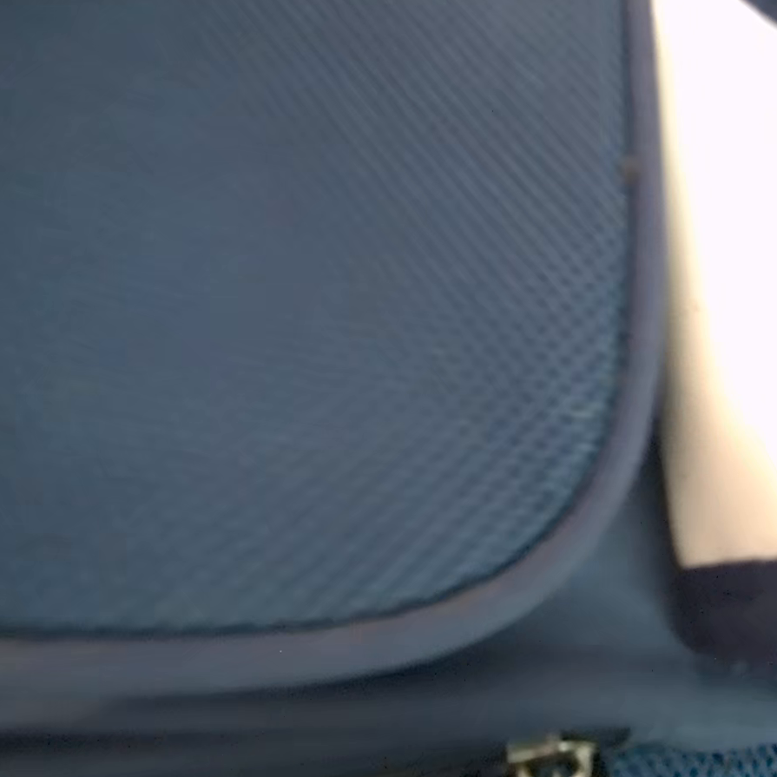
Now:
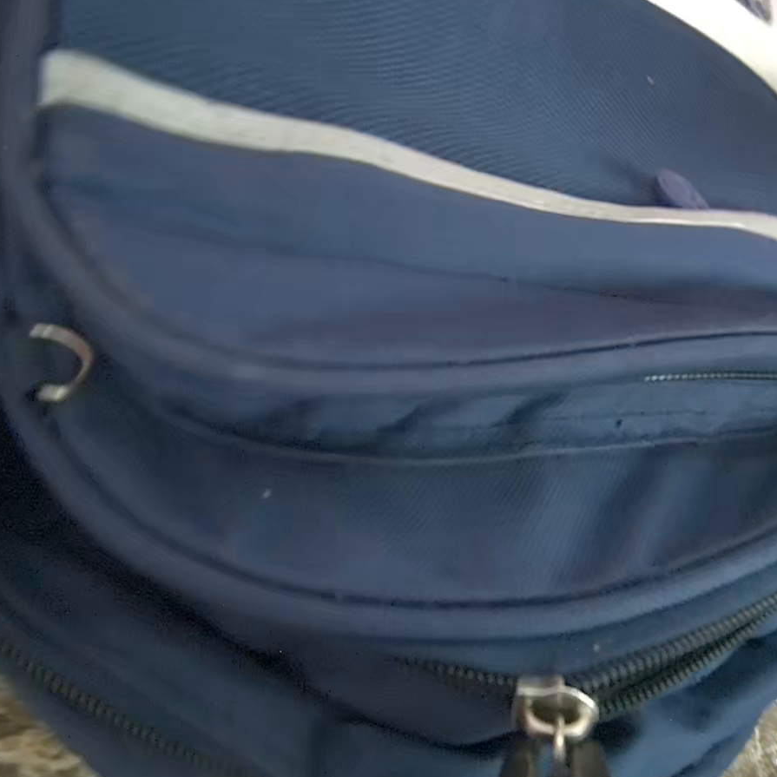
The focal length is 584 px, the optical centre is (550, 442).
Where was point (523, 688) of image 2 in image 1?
moved
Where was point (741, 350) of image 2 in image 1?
out of view
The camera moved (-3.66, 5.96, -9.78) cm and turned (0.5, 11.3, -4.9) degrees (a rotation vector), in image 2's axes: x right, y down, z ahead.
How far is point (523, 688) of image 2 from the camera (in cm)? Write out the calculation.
Same point in image 1: it moved, so can't triangulate
Depth ≈ 8.9 cm
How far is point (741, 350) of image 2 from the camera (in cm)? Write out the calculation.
Same point in image 1: out of view, so can't triangulate
Depth ≈ 11.4 cm
